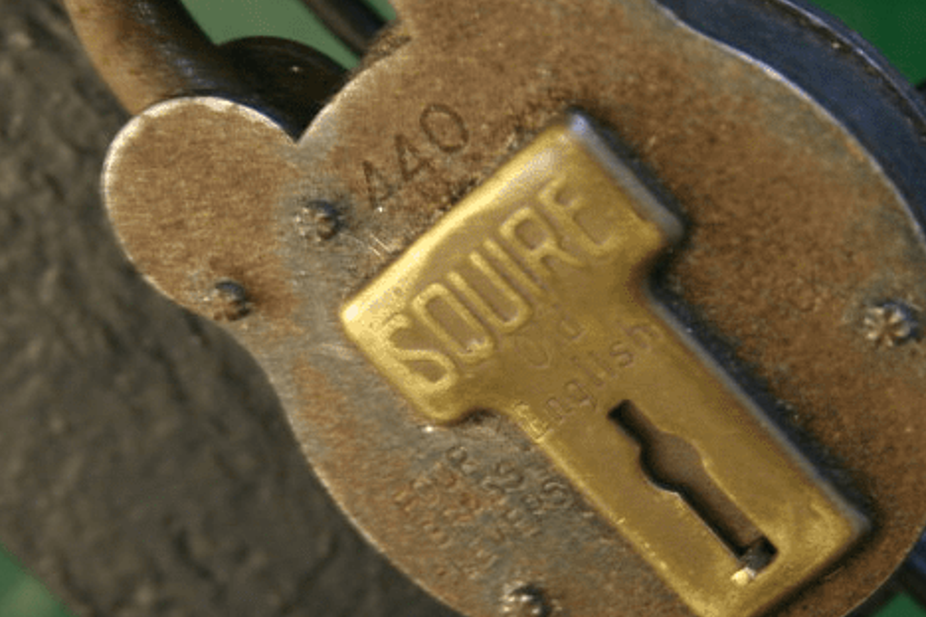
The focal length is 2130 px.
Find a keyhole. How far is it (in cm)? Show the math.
Pixel: (695, 489)
Endpoints: (620, 404), (764, 566)
Span in pixels = √((764 - 620)² + (566 - 404)²) = 217 px
True span ≈ 1.6 cm
Depth = focal length · true span / span in pixels = 2130 · 1.6 / 217 = 15.7 cm
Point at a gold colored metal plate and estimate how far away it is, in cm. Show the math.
Pixel: (604, 376)
Endpoints: (450, 210), (802, 586)
Span in pixels = √((802 - 450)² + (586 - 210)²) = 515 px
True span ≈ 3.8 cm
Depth = focal length · true span / span in pixels = 2130 · 3.8 / 515 = 15.7 cm
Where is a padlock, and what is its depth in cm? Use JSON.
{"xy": [551, 224], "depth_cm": 15.2}
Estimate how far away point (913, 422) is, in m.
0.157
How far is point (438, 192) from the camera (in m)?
0.156
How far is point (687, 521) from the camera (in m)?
0.161
